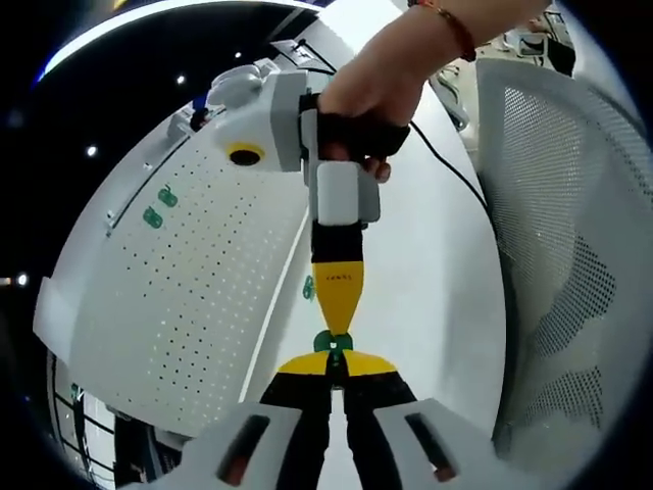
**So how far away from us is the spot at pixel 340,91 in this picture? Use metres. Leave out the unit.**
0.107

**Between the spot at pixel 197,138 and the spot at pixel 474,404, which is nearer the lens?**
spot at pixel 474,404

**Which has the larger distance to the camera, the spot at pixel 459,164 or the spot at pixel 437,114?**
spot at pixel 437,114

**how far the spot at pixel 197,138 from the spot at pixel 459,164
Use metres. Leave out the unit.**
0.540

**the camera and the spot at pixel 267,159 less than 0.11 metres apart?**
no

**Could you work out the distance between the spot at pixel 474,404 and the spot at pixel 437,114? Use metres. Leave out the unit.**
0.591

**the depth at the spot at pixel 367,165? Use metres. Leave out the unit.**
0.151

